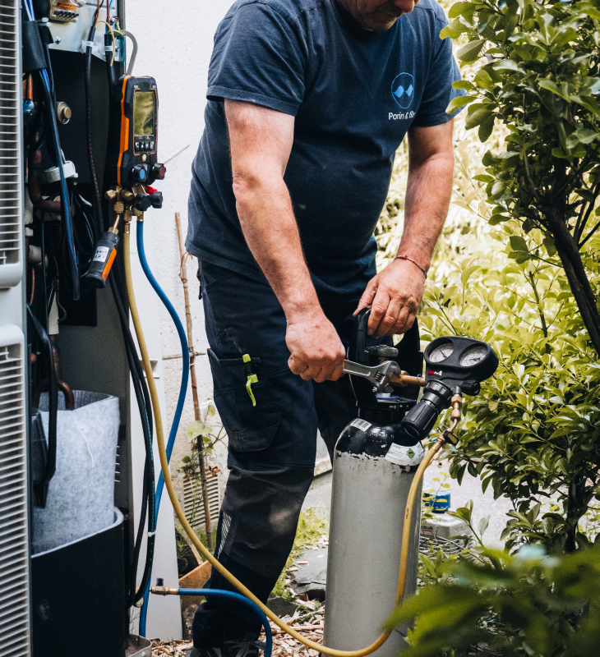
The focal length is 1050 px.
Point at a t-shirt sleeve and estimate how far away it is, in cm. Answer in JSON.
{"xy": [439, 84], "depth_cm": 203.8}
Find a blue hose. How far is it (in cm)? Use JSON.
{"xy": [182, 388], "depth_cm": 212.7}
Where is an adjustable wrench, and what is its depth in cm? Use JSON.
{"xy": [375, 374], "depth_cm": 173.3}
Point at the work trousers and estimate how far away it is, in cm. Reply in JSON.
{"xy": [262, 440], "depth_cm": 193.4}
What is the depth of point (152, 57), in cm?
261.5
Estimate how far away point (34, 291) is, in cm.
190.4
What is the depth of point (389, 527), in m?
1.76
